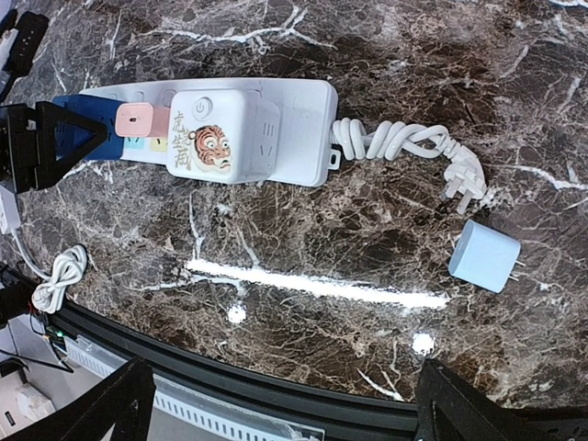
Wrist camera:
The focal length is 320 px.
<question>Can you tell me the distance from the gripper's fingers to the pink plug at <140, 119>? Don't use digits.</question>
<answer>two hundred twelve millimetres</answer>
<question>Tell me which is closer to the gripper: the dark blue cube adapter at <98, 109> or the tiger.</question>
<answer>the tiger</answer>
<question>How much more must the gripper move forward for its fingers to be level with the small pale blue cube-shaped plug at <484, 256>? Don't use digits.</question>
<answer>ninety-nine millimetres</answer>
